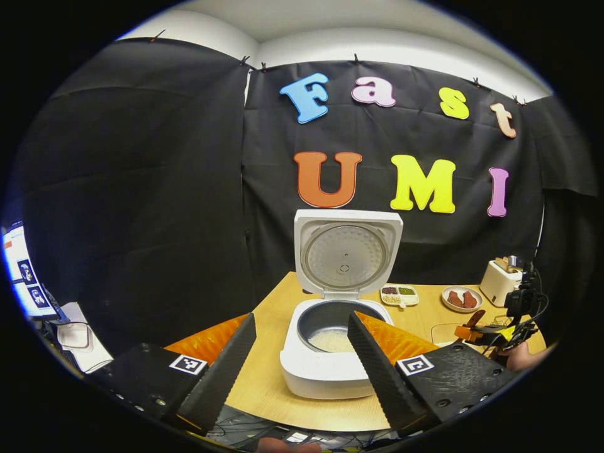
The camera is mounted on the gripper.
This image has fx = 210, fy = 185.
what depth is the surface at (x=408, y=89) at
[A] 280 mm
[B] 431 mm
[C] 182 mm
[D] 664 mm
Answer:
[D] 664 mm
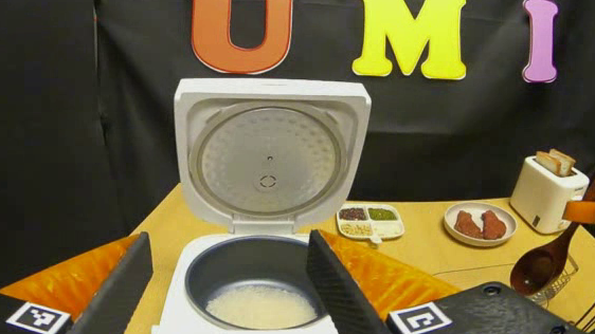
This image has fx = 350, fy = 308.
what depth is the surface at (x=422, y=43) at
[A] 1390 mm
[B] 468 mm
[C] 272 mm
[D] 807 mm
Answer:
[D] 807 mm
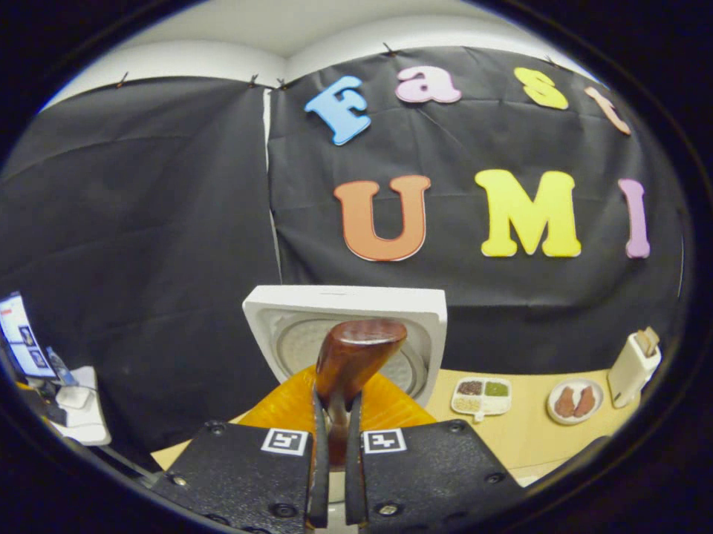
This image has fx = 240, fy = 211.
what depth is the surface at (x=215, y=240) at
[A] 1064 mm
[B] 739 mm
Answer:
[B] 739 mm
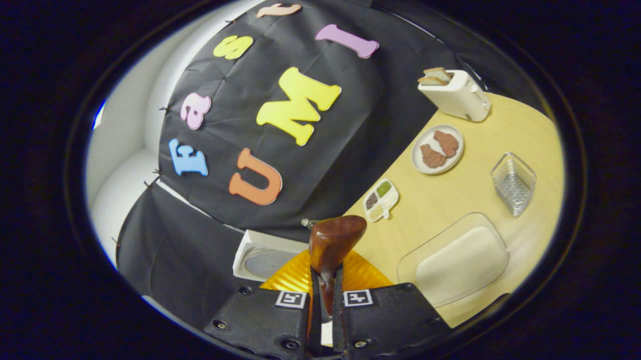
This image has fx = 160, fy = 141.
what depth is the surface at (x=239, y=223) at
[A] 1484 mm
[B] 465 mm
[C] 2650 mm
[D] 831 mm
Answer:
[D] 831 mm
